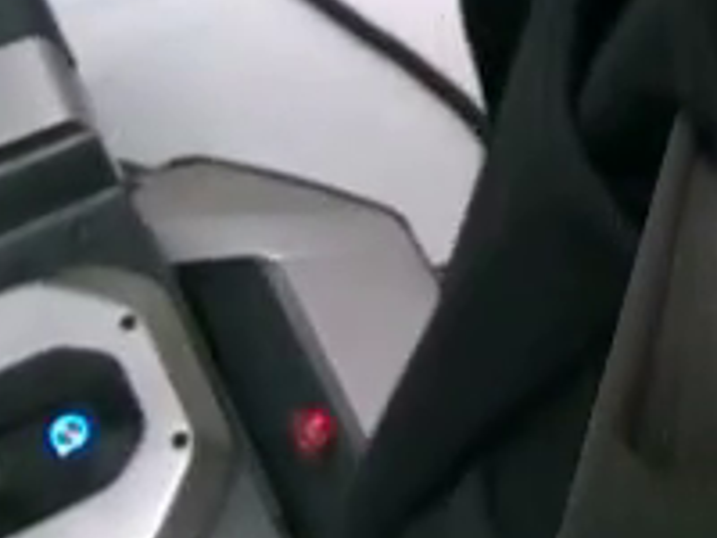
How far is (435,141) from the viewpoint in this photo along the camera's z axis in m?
1.19

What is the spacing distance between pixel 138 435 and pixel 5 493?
0.185ft

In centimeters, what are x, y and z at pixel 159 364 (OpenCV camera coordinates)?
(-8.6, 4.1, 57.8)

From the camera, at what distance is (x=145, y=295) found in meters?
0.59

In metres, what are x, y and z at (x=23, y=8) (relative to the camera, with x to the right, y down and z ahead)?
(-0.163, -0.132, 0.631)

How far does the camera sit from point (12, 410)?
1.901ft

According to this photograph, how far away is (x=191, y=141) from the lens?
3.791 feet

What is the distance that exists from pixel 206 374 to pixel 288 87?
2.100 feet

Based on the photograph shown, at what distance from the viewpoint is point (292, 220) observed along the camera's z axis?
84.4cm

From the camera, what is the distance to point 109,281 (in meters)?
0.60

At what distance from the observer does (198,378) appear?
23.00 inches

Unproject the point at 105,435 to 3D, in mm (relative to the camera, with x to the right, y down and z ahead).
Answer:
(-108, 73, 578)

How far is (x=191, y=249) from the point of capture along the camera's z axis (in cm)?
82.5

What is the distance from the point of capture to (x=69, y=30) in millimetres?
1186
